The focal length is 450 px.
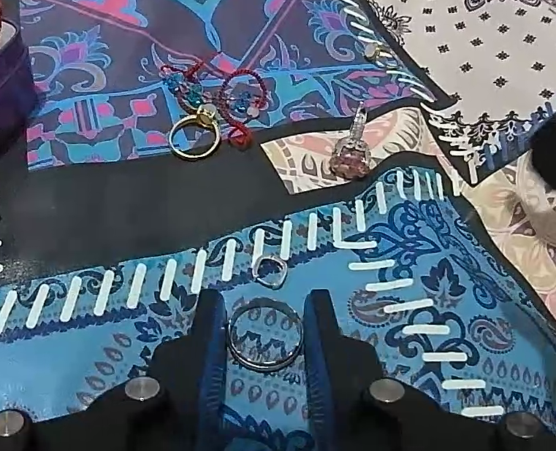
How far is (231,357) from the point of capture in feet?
0.39

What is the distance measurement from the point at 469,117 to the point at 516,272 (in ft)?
0.27

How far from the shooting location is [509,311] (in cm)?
13.4

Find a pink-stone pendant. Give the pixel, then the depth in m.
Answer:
(353,153), 0.174 m

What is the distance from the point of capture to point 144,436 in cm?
6.9

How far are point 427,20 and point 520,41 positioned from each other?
6.2cm

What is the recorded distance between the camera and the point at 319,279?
137 millimetres

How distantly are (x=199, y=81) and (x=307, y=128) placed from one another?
5.0 centimetres

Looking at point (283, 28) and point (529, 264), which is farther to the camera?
point (283, 28)

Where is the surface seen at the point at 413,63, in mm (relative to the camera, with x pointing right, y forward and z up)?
(75, 227, 88)

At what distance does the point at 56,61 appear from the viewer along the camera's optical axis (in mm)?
168

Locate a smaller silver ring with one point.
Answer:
(269, 268)

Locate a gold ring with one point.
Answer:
[193, 139]

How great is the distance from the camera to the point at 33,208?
0.13 m

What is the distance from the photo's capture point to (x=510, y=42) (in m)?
0.21

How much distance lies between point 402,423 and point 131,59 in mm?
171

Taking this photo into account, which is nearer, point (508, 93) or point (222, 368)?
point (222, 368)

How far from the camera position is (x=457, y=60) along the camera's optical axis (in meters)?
0.22

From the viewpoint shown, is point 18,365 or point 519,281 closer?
point 18,365

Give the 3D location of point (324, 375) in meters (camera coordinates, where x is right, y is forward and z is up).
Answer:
(0.009, 0.087, -0.030)
